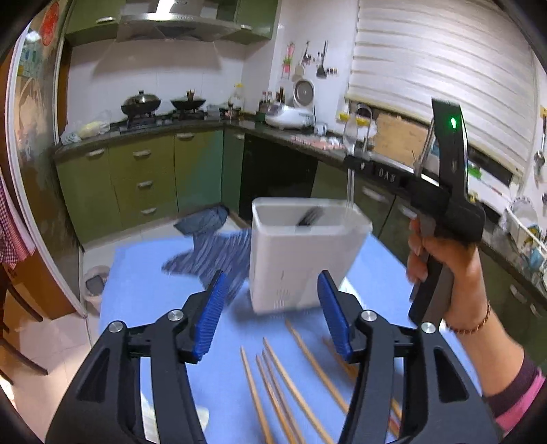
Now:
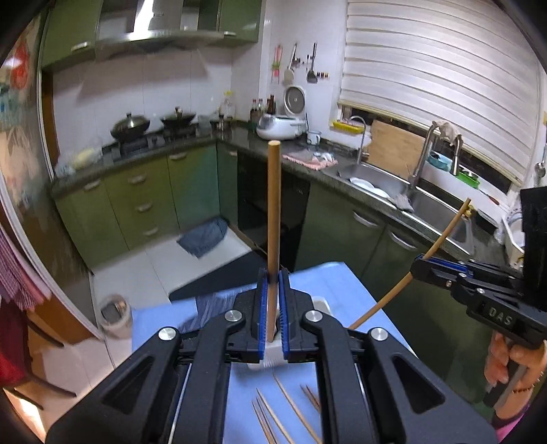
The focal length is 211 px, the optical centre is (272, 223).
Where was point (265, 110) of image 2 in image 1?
[274, 102]
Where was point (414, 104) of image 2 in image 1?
[418, 99]
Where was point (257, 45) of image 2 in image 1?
[271, 43]
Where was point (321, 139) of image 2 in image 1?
[328, 131]
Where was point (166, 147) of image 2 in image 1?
[174, 125]
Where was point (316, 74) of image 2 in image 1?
[326, 70]
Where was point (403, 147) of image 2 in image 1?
[408, 139]
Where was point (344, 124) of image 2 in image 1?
[350, 117]
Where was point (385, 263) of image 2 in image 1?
[394, 240]
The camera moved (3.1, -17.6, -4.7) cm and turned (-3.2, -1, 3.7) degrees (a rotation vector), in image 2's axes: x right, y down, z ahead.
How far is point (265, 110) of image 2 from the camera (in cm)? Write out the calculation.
Same point in image 1: (274, 102)
Lens distortion: too large to triangulate
Depth ≈ 160.8 cm
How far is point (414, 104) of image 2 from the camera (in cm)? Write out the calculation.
Same point in image 1: (418, 99)
Lens distortion: too large to triangulate
Depth ≈ 90.4 cm
